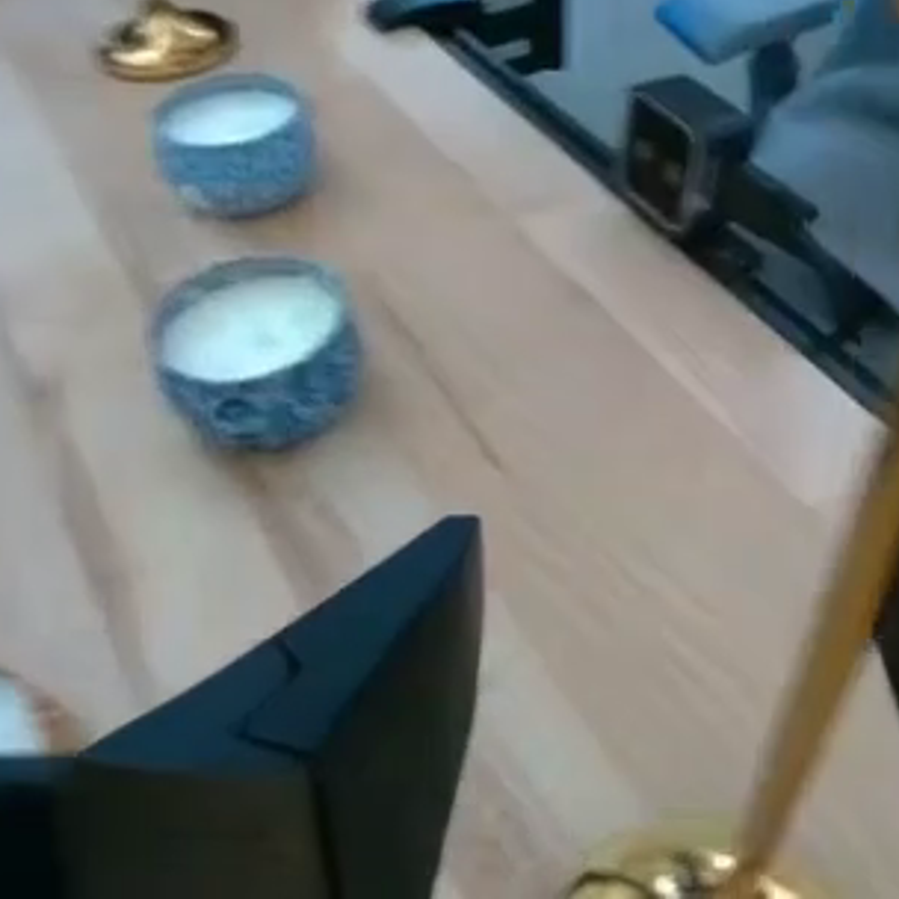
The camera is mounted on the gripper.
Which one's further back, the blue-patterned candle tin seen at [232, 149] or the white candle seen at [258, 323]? the blue-patterned candle tin
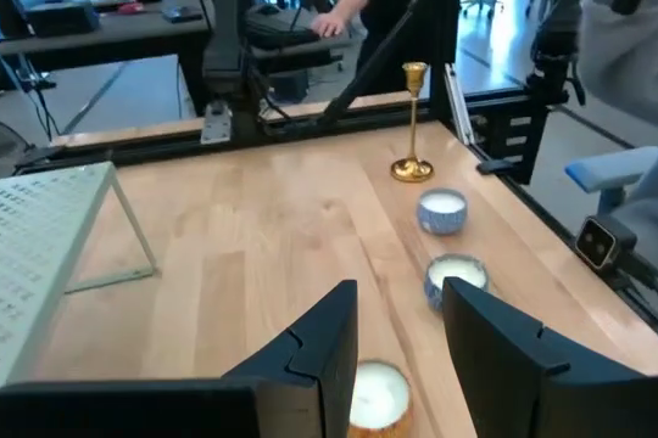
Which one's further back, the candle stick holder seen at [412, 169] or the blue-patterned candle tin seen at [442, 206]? the candle stick holder
